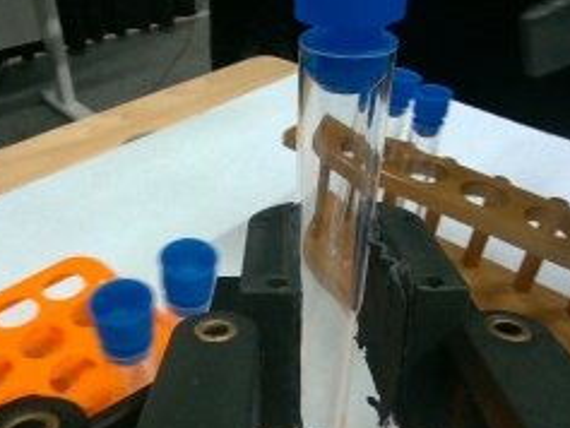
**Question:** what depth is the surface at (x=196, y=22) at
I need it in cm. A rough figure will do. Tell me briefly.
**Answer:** Close to 258 centimeters.

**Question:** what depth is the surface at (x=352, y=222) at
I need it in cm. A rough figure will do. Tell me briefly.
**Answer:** Close to 8 centimeters.

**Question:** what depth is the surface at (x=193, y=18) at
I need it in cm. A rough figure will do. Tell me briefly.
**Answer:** Close to 263 centimeters.

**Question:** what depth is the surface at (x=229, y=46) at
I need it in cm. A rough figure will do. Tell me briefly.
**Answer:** Close to 153 centimeters.

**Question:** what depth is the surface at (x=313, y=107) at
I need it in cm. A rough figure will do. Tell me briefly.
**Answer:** Close to 7 centimeters.

